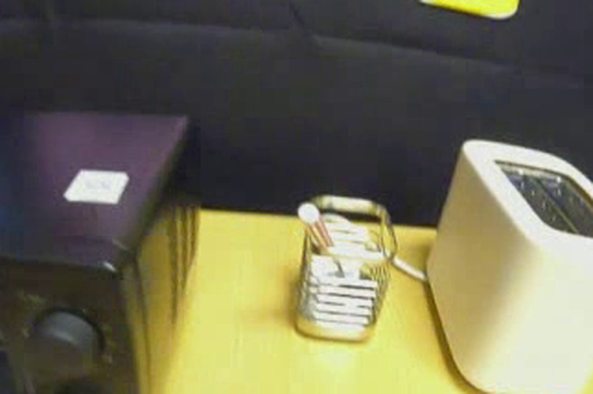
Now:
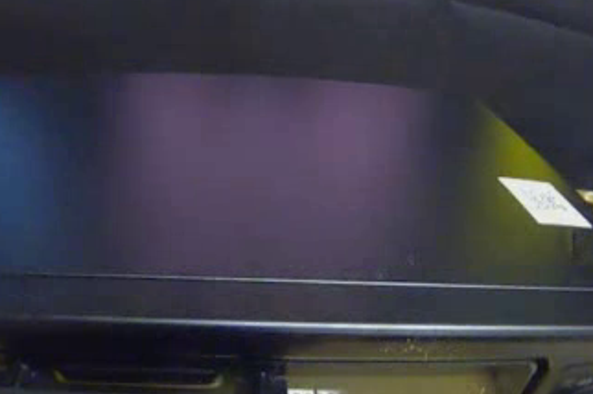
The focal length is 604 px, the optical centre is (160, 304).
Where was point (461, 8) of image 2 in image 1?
[331, 42]
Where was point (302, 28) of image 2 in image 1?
[177, 69]
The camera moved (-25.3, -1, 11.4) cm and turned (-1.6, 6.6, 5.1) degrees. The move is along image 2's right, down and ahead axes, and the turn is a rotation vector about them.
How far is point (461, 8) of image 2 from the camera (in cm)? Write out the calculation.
In image 1: (331, 42)
Lens distortion: too large to triangulate
Estimated depth: about 56.8 cm
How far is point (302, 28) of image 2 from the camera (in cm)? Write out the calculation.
In image 1: (177, 69)
Lens distortion: too large to triangulate
Estimated depth: about 60.2 cm
